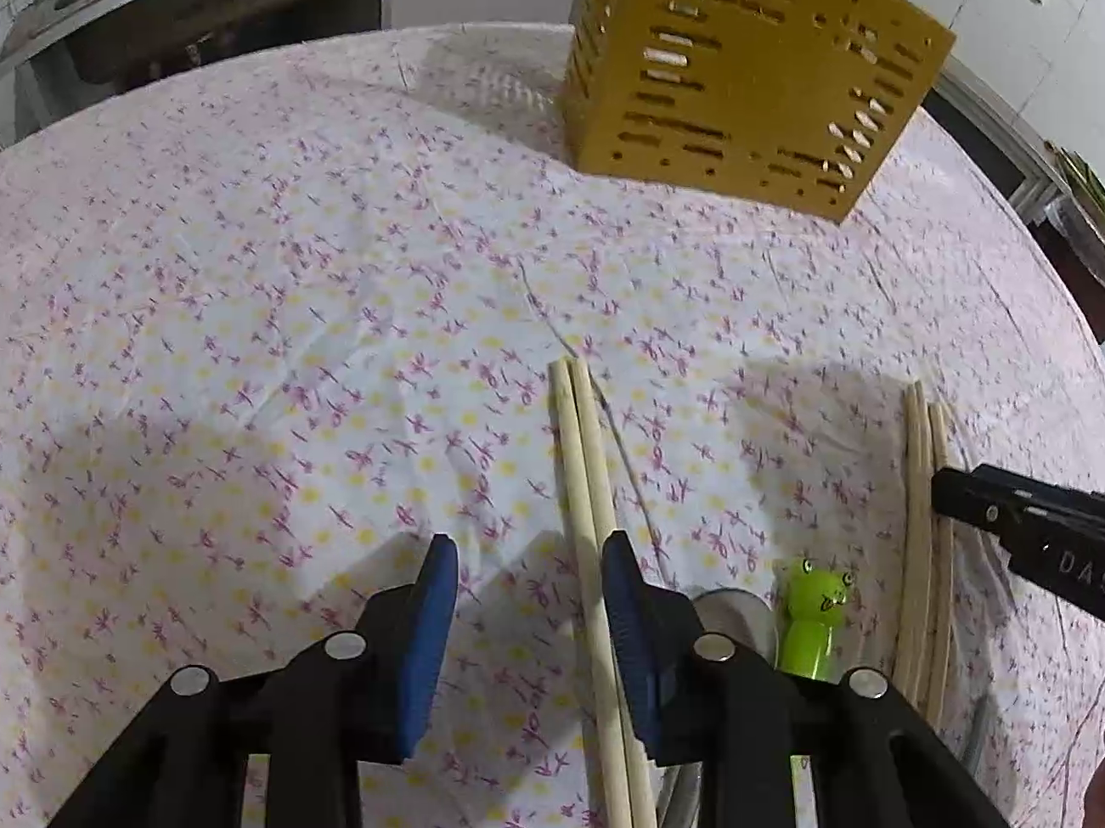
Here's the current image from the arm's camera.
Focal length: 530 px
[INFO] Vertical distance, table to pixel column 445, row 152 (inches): 0.0
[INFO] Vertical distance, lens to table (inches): 5.4
